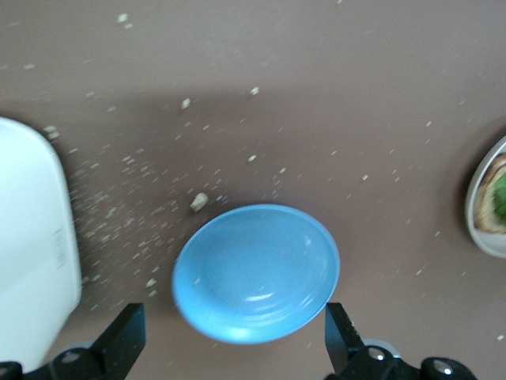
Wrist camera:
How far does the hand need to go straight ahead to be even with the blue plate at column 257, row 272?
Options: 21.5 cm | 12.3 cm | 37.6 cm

21.5 cm

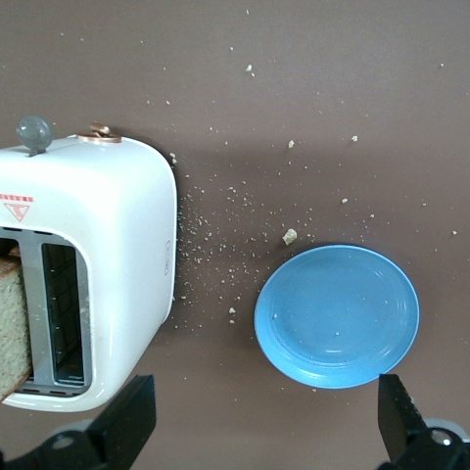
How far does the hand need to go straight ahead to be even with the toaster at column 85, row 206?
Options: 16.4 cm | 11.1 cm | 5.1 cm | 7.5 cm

11.1 cm

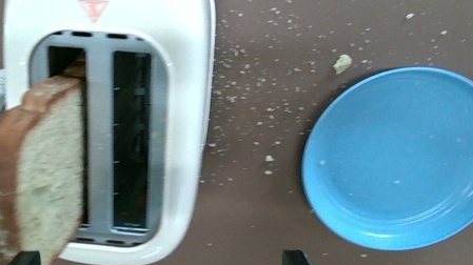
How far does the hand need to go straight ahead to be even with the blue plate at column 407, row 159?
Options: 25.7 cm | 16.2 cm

25.7 cm

